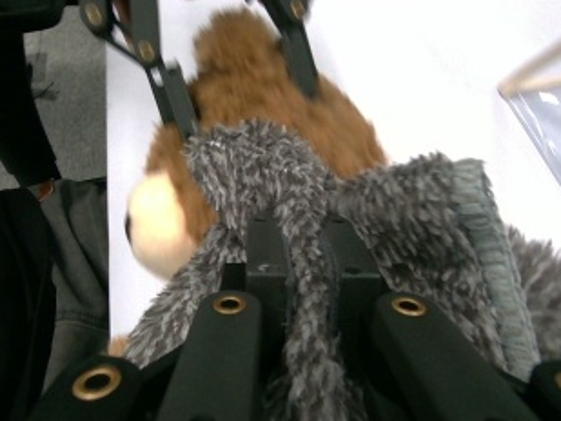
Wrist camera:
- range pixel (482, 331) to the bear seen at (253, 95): 5.1in
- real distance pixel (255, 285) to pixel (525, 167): 10.6in
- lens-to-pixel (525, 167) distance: 10.9in
